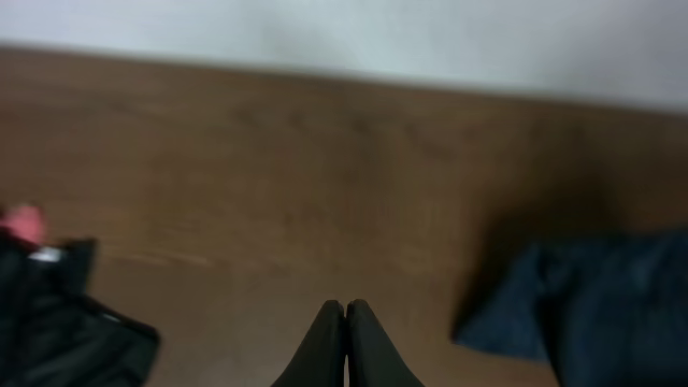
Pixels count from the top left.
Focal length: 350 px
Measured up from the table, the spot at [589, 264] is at 3.2 inches.
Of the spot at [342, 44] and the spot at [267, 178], the spot at [267, 178] is lower.
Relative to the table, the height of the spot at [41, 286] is 0.7 inches.
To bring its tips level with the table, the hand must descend 16.4 inches.
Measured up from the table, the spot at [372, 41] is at 2.8 inches.
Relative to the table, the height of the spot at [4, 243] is 0.8 inches.
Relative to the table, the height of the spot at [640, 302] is 3.5 inches.
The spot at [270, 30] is 2.9 inches above the table.
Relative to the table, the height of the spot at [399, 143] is 0.0 inches.
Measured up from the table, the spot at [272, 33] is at 2.7 inches.
